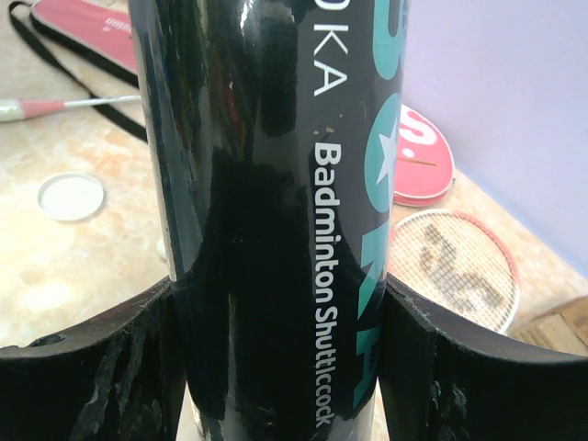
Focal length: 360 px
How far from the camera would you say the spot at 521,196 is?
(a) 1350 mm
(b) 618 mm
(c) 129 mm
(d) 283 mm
b
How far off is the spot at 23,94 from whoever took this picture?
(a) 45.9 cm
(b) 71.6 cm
a
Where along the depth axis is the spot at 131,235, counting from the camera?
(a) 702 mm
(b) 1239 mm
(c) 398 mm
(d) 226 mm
c
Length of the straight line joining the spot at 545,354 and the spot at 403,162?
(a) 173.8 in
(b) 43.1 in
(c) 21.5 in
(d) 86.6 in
c
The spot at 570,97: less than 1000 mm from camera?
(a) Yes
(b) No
a
